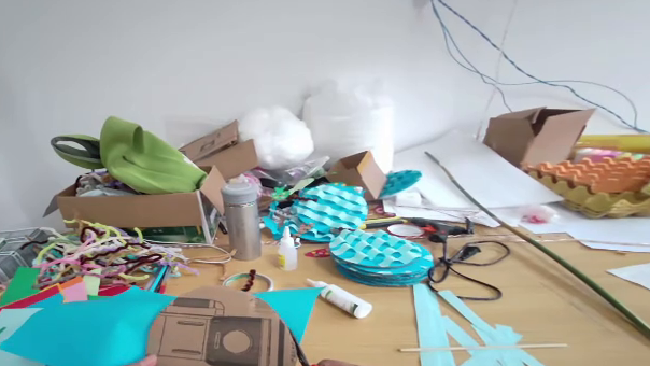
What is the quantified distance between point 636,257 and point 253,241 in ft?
2.186

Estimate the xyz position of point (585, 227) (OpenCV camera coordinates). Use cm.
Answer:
(51.0, 13.3, 87.4)

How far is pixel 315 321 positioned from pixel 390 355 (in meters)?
0.106

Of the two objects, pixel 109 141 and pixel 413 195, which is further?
pixel 413 195

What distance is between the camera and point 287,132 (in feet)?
3.415

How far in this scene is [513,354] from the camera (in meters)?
0.467

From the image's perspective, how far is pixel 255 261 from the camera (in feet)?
2.124

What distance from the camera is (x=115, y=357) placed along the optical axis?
25.2 cm

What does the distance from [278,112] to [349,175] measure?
0.378 meters

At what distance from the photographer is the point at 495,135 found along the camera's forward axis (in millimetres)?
1199

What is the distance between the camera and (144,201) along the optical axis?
0.609m

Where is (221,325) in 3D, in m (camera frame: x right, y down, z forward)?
(-0.094, 0.179, 0.290)

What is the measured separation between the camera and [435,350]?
455mm

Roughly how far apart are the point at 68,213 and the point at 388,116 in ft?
3.098

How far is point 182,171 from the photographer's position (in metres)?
0.632

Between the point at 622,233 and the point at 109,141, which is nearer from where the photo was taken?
the point at 109,141

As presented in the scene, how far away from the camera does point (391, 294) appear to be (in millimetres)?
569

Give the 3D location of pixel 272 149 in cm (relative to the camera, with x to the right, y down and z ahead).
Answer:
(-15.3, -12.6, 98.6)

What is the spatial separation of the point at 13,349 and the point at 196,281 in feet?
1.058

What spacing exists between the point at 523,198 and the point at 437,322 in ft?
1.856
